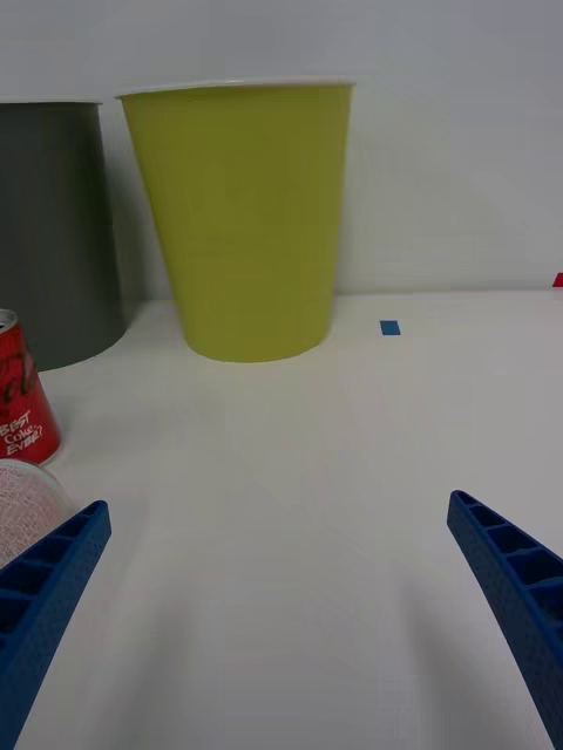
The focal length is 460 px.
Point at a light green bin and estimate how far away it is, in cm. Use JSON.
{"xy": [245, 218], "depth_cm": 36.8}
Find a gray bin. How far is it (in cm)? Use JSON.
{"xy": [54, 230], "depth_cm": 40.0}
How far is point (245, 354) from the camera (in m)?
0.440
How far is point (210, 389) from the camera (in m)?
0.406
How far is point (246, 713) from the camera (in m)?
0.185
